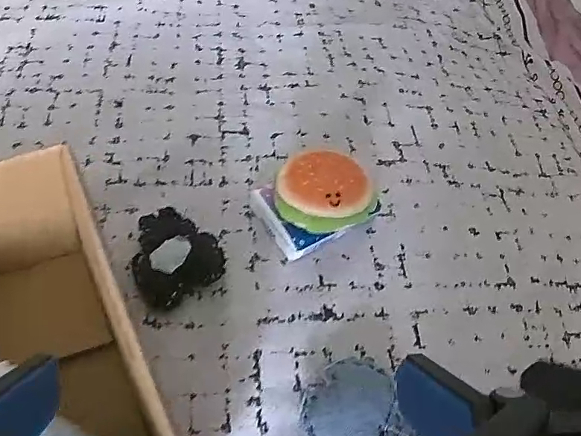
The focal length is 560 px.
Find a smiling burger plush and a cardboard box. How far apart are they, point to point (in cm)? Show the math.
Smiling burger plush: at (326, 192), depth ~ 32.1 cm
Cardboard box: at (7, 239), depth ~ 30.5 cm
Offset in the image plane ~ 18.8 cm
Depth offset = 32.1 - 30.5 = 1.6 cm
Straight-line distance = sqrt(offset in the image plane**2 + depth offset**2) = sqrt(18.8**2 + 1.6**2) = 18.9 cm
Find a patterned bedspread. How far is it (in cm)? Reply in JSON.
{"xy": [185, 58], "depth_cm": 48.7}
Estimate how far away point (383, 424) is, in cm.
27.9
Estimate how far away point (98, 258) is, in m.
0.249
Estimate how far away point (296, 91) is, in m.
0.455
